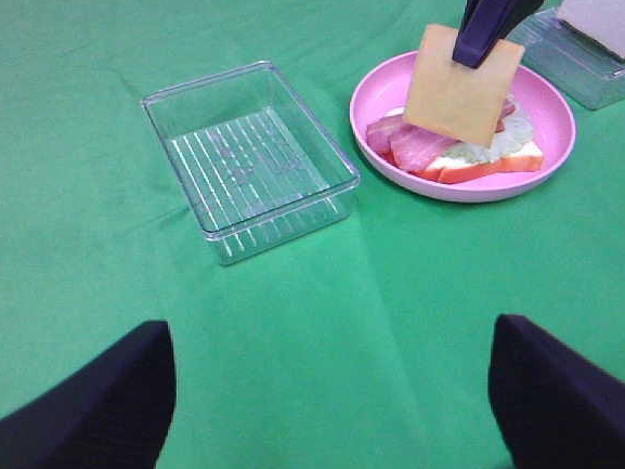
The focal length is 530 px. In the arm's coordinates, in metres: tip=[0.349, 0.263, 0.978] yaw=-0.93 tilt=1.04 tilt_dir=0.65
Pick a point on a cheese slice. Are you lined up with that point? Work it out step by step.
Cheese slice: at (454, 98)
Where the gripper would land if lowered vertically: below the picture
Gap right in the picture ~ 0.107 m
Gap up in the picture ~ 0.309 m
Picture right, in the arm's axes = (cos(yaw), sin(yaw)) = (cos(-0.93), sin(-0.93)) = (0.598, -0.802)
Picture up, in the arm's axes = (-sin(yaw), cos(yaw)) = (0.802, 0.598)
Move = gap right * picture right + gap up * picture up = 0.107 * (0.598, -0.802) + 0.309 * (0.802, 0.598) = (0.312, 0.099) m
Target = tip + move = (0.349, 0.263) + (0.312, 0.099) = (0.661, 0.362) m
Length of the move = sqrt(0.312**2 + 0.099**2) = 0.327 m
Lined up (within 0.02 m)? 0.327 >= 0.02, so no
